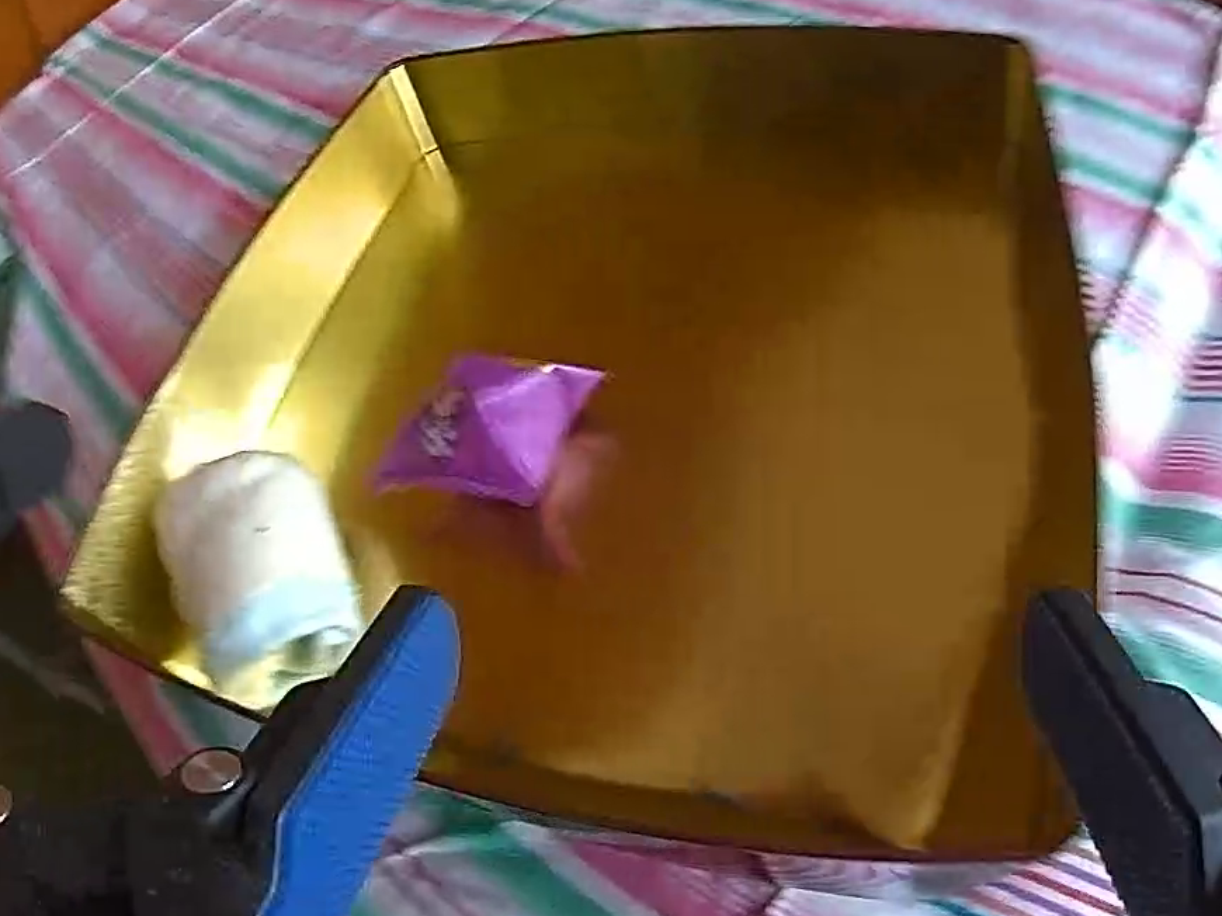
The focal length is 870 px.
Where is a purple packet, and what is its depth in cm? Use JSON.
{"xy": [493, 424], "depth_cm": 23.2}
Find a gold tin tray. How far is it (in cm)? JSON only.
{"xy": [806, 253], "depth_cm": 31.3}
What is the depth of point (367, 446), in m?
0.28
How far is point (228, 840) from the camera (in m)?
0.06
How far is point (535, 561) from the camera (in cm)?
24.7
